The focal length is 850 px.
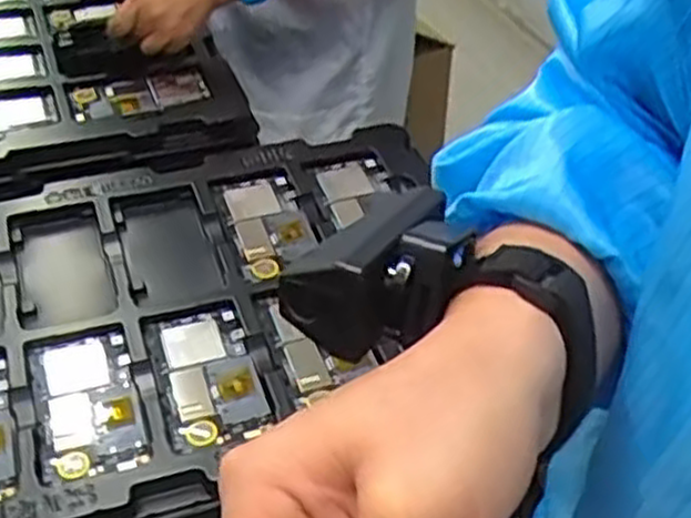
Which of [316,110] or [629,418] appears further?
[316,110]

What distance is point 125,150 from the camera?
0.756m

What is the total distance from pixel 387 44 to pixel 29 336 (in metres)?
0.591

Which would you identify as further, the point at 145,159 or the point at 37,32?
the point at 37,32

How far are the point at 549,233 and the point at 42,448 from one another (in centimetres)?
39.0

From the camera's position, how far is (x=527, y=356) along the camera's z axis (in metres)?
0.223

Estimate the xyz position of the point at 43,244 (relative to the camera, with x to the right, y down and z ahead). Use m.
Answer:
(-0.250, -0.012, 0.698)

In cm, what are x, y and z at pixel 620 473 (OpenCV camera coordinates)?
(8.3, 6.5, 25.8)

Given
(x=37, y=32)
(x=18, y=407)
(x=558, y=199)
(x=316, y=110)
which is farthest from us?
(x=316, y=110)

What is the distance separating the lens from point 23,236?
0.697 metres

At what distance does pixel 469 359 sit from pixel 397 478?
42mm

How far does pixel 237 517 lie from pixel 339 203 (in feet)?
1.837

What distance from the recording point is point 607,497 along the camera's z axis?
0.856 ft

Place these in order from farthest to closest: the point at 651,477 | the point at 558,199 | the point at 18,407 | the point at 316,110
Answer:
the point at 316,110, the point at 18,407, the point at 558,199, the point at 651,477

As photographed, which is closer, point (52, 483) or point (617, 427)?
point (617, 427)

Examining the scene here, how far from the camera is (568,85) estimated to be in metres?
0.370

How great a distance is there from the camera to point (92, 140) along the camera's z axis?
74.9 centimetres

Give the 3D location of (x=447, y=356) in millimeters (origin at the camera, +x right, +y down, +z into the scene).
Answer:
(26, 25, 217)

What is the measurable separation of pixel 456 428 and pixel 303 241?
20.35 inches

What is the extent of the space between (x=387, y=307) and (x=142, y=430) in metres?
0.338

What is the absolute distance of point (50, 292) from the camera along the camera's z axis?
678 millimetres

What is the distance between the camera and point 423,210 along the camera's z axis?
0.287m

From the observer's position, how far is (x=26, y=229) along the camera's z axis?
0.703 metres
